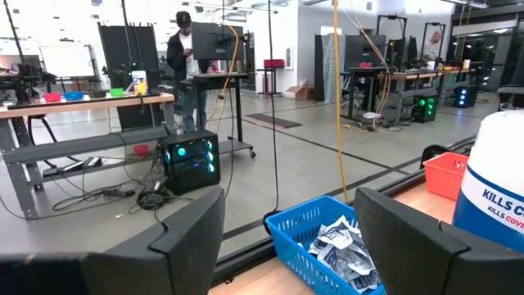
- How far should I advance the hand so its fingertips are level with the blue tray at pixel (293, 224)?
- Close to 201 mm.
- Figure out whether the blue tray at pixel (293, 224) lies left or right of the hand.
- Right, no doubt.
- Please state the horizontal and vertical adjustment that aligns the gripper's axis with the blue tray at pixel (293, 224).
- You'd move 28 mm right and 159 mm down.
